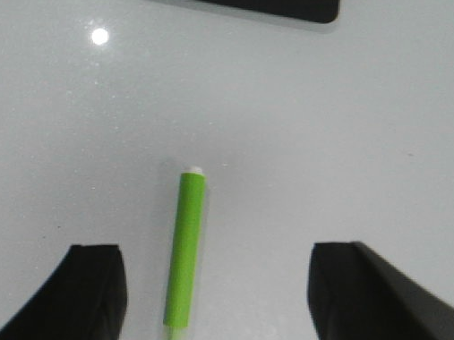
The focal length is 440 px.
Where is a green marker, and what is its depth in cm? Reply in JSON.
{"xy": [192, 180], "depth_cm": 28.2}
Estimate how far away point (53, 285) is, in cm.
9.2
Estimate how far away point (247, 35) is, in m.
0.32
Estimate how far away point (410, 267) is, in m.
0.29
